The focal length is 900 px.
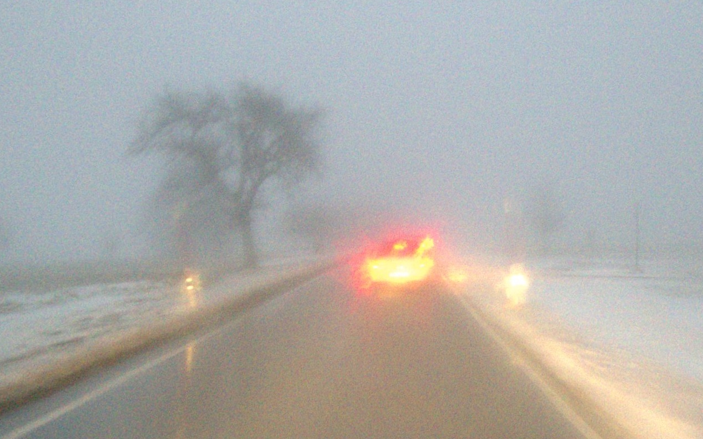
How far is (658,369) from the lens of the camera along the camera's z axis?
10.3 m

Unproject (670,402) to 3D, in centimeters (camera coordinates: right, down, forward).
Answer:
(288, 158, 791)

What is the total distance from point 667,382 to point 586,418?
6.91 feet

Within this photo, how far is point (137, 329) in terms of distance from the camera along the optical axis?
14000 mm

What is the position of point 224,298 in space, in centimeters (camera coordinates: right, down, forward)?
(-295, 176, 2121)

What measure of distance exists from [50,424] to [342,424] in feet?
7.83

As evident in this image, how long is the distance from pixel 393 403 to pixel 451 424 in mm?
987

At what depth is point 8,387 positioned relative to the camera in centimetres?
859

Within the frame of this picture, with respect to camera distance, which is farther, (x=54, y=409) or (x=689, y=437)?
(x=54, y=409)

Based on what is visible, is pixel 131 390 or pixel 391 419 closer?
pixel 391 419

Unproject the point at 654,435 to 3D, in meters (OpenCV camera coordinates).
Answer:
(2.49, 1.69, 7.19)

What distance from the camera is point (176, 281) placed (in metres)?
29.9

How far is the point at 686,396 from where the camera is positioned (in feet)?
27.5

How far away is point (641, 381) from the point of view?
30.5ft

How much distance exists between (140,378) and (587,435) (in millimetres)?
5051

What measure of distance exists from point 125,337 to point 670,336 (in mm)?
8379

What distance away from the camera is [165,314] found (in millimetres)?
17714

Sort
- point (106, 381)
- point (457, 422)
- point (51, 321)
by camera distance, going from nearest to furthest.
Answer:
point (457, 422)
point (106, 381)
point (51, 321)

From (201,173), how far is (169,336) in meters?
4.84

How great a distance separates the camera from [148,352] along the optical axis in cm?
1216

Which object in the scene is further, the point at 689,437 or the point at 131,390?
the point at 131,390

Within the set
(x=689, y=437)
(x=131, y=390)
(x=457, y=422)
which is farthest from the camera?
(x=131, y=390)

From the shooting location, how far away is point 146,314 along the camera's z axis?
17824 mm
